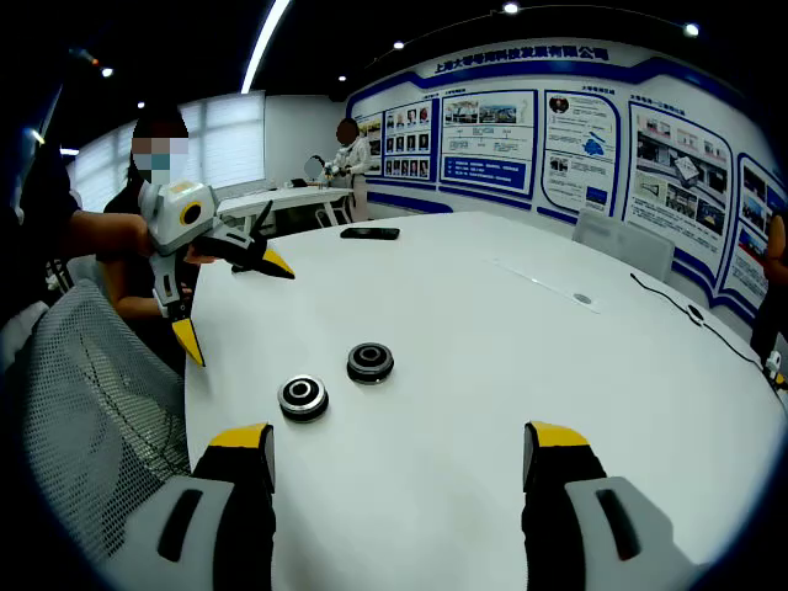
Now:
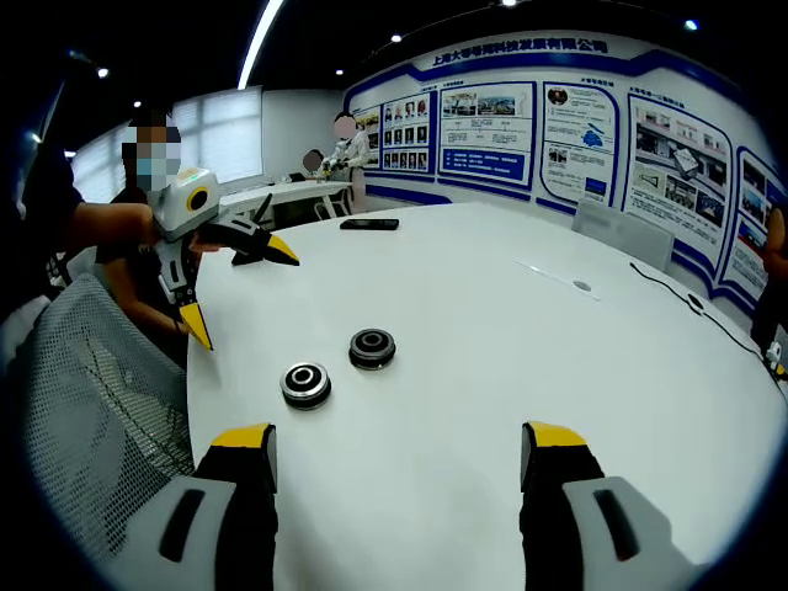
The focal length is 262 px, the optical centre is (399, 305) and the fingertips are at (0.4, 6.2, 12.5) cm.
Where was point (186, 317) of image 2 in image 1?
[179, 332]
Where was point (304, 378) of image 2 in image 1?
[302, 392]
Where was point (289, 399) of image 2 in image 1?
[287, 412]
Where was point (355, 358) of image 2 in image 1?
[353, 373]
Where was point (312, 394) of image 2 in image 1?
[309, 408]
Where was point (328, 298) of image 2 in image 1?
[325, 310]
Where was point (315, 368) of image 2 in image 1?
[313, 382]
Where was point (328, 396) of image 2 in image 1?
[326, 409]
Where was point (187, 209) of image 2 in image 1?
[181, 224]
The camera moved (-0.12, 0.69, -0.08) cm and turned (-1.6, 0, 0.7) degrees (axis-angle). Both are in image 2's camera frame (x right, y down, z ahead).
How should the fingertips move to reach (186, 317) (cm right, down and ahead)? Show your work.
In image 1: (179, 332)
Lens distortion: significant, but it mostly cancels in the depth
With the camera's turn undone = (179, 332) rotated by (1.6, 0, -0.7) degrees = (180, 327)
Disparity in y = 327 - 317 = 10 px
Pixels from centre = 327 - 305 = 22 px
Depth = (focal length · move down - pixels from centre · move ahead) / disparity = (262 · 0.69 - 22 · (-0.08)) / 10 = (180.78 - (-1.76)) / 10 = 182.54 / 10 = 18.3 cm
Right of the camera ≈ -19.7 cm
Down from the camera ≈ 1.0 cm
Offset = (right, down, depth) - fingertips = (-19.7, 1.0, 18.3) - (0.4, 6.2, 12.5) = (-20.1, -5.2, 5.8) cm
Between the fingers? no
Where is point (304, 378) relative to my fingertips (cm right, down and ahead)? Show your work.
In image 1: (302, 392)
Lens distortion: small
With the camera's turn undone = (302, 392) rotated by (1.6, 0, -0.7) degrees = (304, 385)
Disparity in y = 385 - 378 = 7 px, too small to triangulate
Depth ≈ 20.0 cm
Right of the camera ≈ -7.8 cm
Down from the camera ≈ 6.0 cm
Offset = (right, down, depth) - fingertips = (-7.8, 6.0, 20.0) - (0.4, 6.2, 12.5) = (-8.2, -0.2, 7.5) cm
Between the fingers? no
